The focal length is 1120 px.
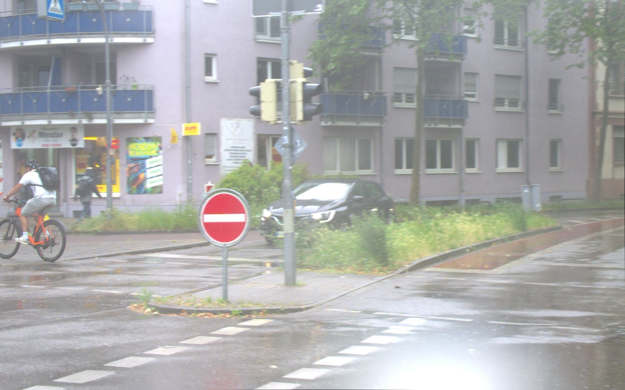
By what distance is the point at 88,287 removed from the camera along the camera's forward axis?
12802 millimetres

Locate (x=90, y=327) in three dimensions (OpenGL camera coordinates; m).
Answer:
(-2.46, -1.51, -12.45)

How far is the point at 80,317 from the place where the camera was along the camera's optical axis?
1272cm

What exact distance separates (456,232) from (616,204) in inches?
1087

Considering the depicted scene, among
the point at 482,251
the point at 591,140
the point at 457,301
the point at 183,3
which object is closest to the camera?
the point at 457,301

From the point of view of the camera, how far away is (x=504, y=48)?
4892 centimetres

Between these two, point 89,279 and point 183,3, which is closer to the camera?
point 89,279

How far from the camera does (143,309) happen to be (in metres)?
13.0

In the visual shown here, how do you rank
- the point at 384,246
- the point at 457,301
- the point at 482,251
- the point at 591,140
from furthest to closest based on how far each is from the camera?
1. the point at 591,140
2. the point at 482,251
3. the point at 384,246
4. the point at 457,301

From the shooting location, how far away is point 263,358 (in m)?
12.8

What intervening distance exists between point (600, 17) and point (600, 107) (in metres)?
4.31

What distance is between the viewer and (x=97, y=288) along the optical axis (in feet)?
41.9

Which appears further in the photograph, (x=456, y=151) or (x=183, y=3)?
(x=456, y=151)

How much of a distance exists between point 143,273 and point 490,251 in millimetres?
10960

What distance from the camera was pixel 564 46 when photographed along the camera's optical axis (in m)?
47.7

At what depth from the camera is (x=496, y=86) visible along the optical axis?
48586mm

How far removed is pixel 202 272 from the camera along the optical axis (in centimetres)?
1298

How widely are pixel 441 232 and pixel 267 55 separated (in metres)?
19.4

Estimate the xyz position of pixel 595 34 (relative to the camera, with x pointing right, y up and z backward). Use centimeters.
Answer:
(1155, 631, -4522)

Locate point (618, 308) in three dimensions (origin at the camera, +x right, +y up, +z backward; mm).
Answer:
(3751, -1416, -13554)

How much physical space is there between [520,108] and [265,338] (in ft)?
126

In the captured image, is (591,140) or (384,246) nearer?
(384,246)

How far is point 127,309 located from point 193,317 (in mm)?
812
